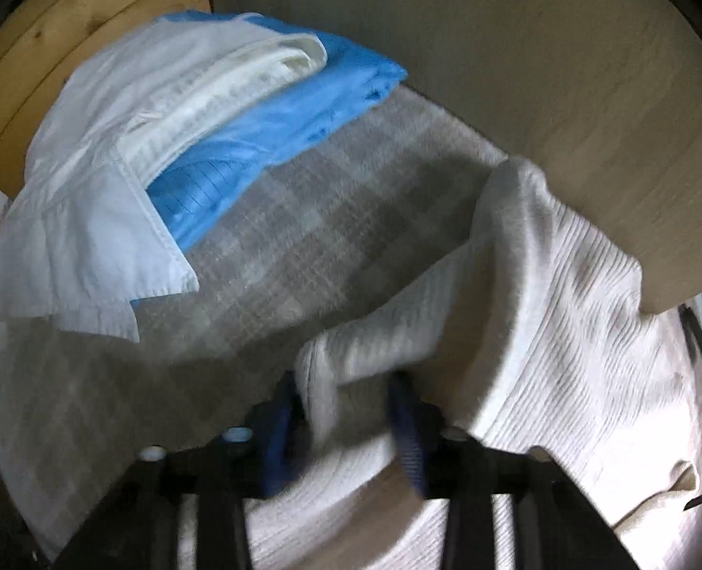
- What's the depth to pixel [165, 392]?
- Roughly 12.5 centimetres
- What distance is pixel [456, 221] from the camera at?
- Roughly 14.5 centimetres
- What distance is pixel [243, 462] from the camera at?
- Roughly 5.9 centimetres
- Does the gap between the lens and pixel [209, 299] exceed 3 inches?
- Yes
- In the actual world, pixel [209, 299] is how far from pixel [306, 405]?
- Roughly 8.1 centimetres
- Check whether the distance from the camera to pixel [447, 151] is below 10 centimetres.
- No
